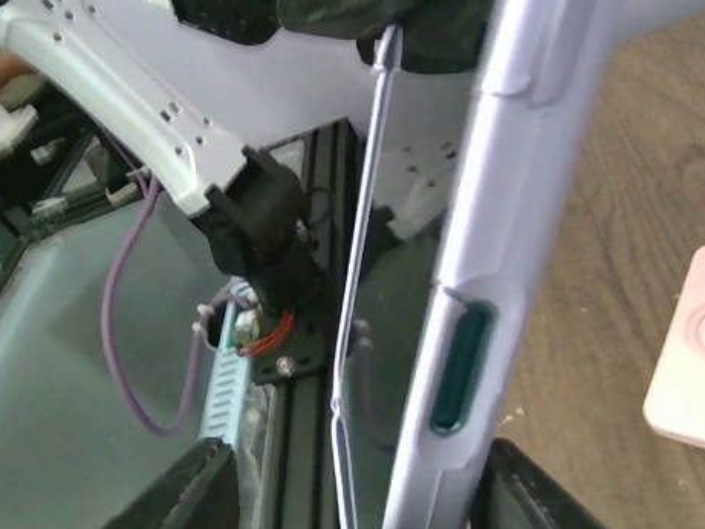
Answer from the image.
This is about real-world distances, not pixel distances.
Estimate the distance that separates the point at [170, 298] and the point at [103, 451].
18.1 centimeters
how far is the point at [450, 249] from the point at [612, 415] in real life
35.7 centimeters
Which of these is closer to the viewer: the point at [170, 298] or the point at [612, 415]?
The point at [612, 415]
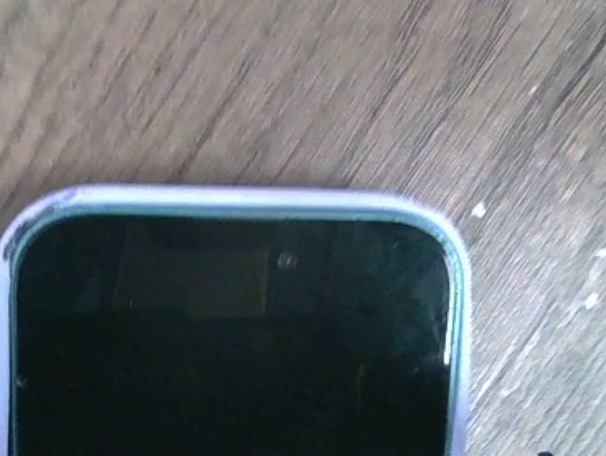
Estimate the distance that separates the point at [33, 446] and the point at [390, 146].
7.9 centimeters
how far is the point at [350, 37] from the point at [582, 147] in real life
4.6 centimeters
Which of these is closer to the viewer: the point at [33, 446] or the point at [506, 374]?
The point at [33, 446]
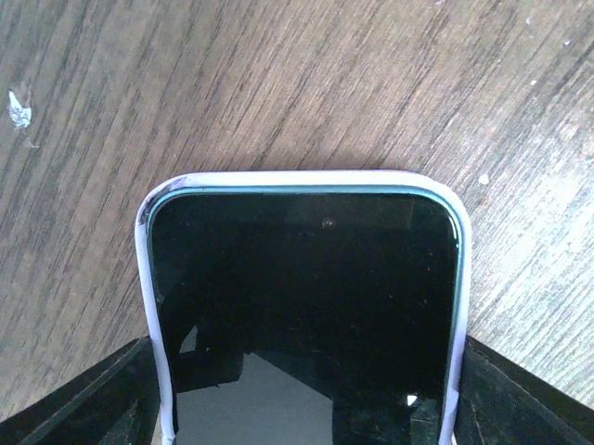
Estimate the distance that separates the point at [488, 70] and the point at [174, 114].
7.4 centimeters
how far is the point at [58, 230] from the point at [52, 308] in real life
2.5 centimeters
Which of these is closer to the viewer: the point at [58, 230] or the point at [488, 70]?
The point at [488, 70]
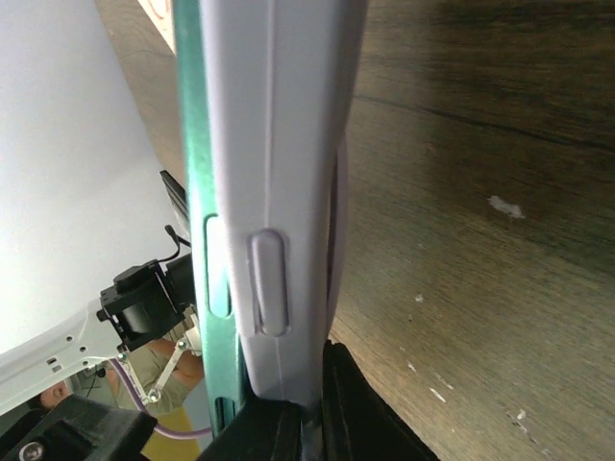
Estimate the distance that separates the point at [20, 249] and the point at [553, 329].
78.9 centimeters
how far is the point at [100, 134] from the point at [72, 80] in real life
9.3 centimeters
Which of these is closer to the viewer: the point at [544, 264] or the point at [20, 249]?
The point at [544, 264]
